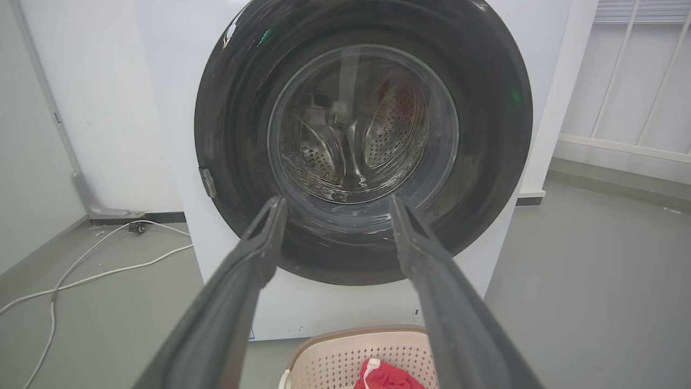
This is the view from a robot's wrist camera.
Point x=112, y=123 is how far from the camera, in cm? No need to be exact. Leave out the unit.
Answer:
91
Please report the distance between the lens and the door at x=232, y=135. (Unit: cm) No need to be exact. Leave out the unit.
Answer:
38
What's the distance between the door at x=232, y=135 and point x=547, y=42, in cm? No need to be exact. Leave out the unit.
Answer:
49
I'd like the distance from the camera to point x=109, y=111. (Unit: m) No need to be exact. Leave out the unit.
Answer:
0.89
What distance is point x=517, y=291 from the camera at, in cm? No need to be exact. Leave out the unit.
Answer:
77
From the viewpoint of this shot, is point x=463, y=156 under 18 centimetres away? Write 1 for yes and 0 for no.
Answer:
0
